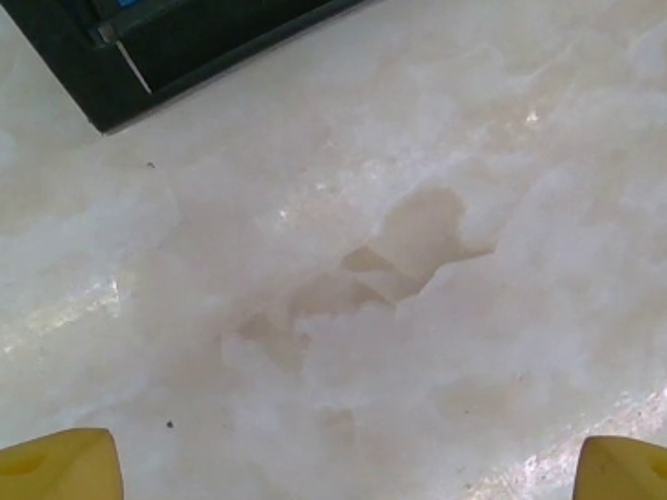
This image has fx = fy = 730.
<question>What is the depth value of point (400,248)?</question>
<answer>21.6 centimetres.</answer>
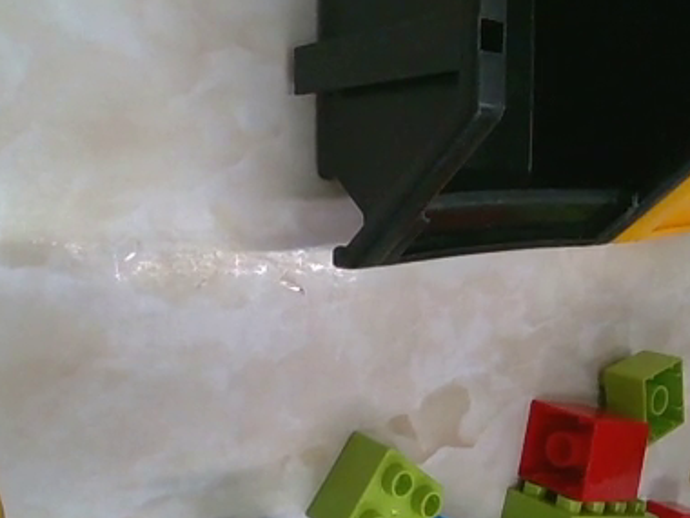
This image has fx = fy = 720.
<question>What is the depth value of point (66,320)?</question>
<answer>18.3 centimetres.</answer>
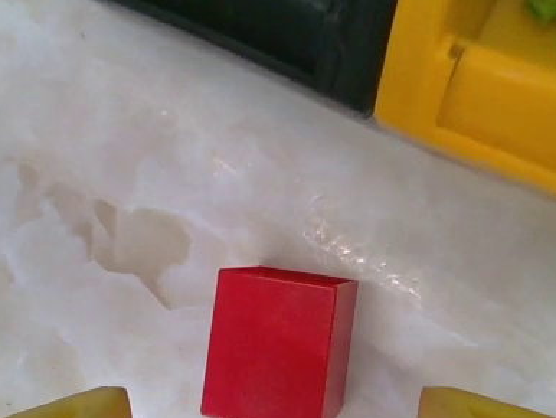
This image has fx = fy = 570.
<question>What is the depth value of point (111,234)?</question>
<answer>19.4 centimetres.</answer>
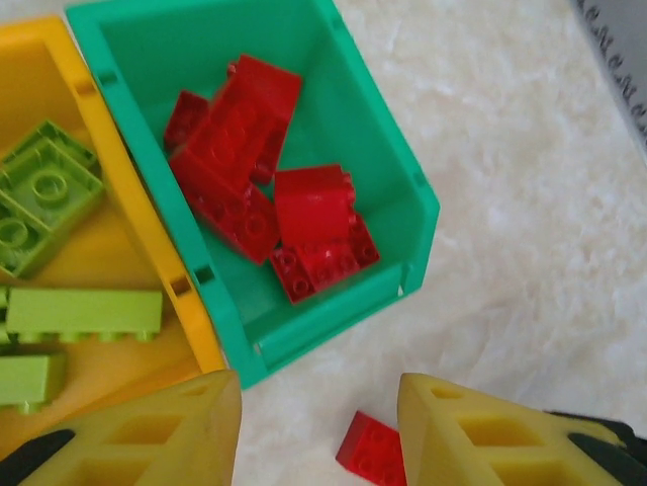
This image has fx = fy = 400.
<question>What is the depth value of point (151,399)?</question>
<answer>7.4 centimetres.</answer>
